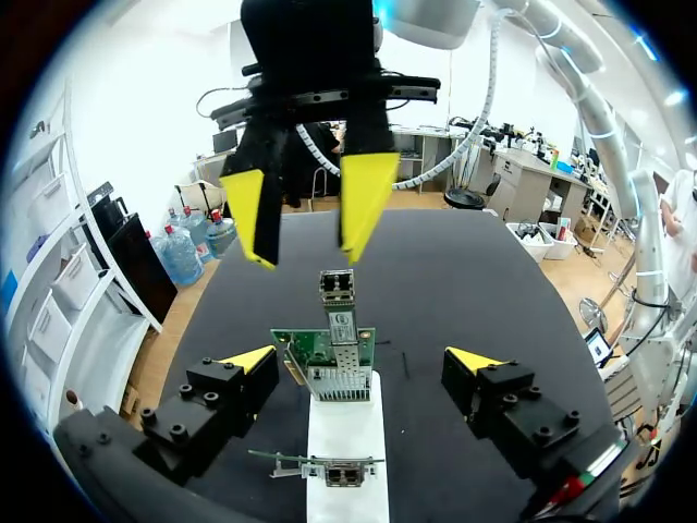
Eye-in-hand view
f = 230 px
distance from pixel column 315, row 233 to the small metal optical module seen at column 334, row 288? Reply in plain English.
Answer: As the crow flies, pixel column 315, row 233 to the small metal optical module seen at column 334, row 288 is 394 mm.
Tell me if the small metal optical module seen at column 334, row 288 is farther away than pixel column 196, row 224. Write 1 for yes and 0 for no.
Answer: 0
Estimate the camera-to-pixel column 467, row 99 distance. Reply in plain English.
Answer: The estimated depth of pixel column 467, row 99 from the camera is 2036 mm.
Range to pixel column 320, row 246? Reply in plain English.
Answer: The range from the camera to pixel column 320, row 246 is 455 mm.
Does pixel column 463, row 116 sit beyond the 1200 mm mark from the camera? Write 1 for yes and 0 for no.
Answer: 1
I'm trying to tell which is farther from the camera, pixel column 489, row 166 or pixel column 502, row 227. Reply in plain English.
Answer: As for pixel column 489, row 166 and pixel column 502, row 227, the farther away is pixel column 489, row 166.
